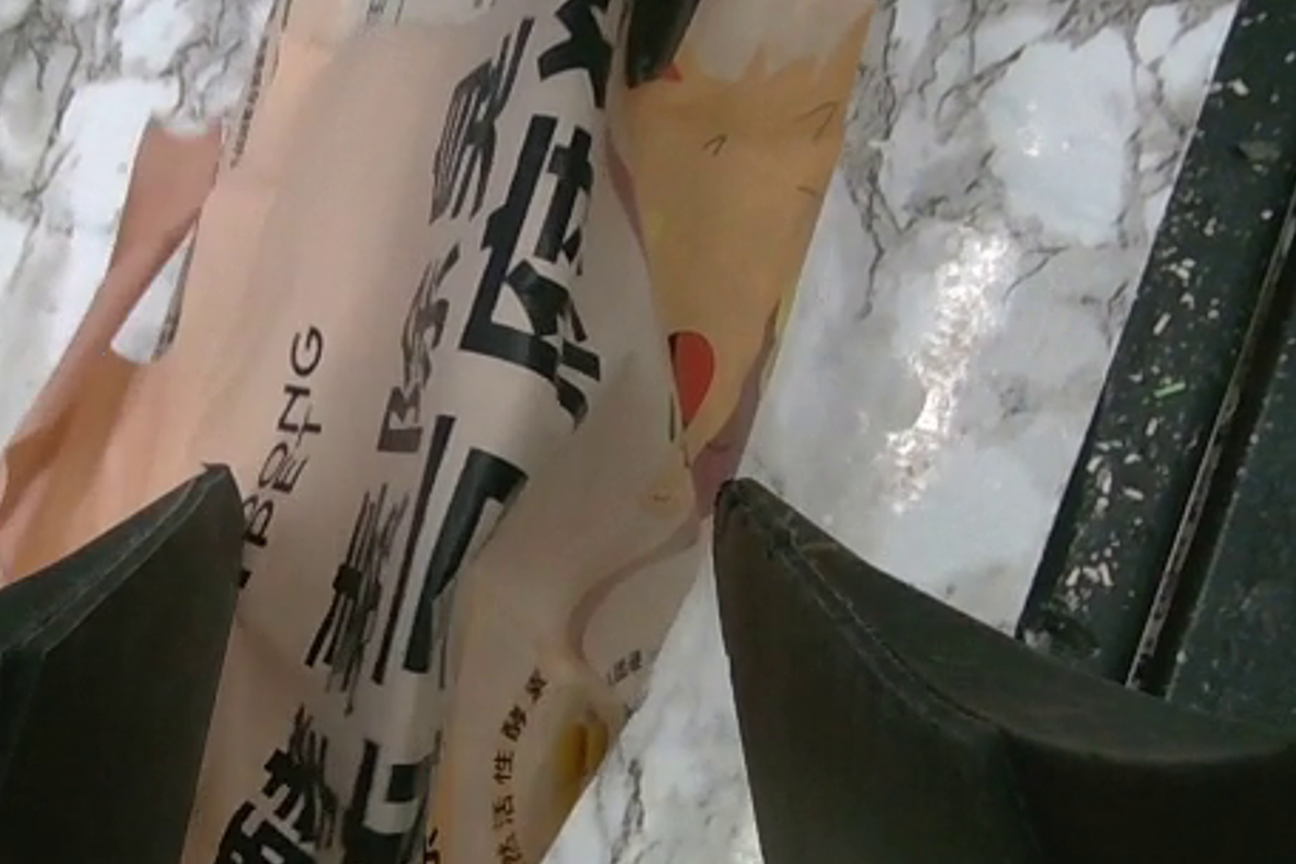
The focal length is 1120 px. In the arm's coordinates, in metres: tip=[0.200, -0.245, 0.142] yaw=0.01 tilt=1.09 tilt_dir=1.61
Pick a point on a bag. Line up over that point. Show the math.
Bag: at (487, 291)
Going straight down, the gripper lands at: (474, 509)
Offset right in the picture ≈ 0.005 m
Offset up in the picture ≈ 0.018 m
Picture right, in the arm's axes = (cos(yaw), sin(yaw)) = (cos(0.01), sin(0.01)) = (1.000, 0.010)
Picture up, in the arm's axes = (-sin(yaw), cos(yaw)) = (-0.010, 1.000)
Move = offset right · picture right + offset up · picture up = 0.005 · (1.000, 0.010) + 0.018 · (-0.010, 1.000) = (0.005, 0.018) m
Target = tip + move = (0.200, -0.245) + (0.005, 0.018) = (0.205, -0.227) m
Length of the move = √(0.005² + 0.018²) = 0.019 m
Lined up to begin with (within 0.02 m)? 0.019 < 0.02, so yes
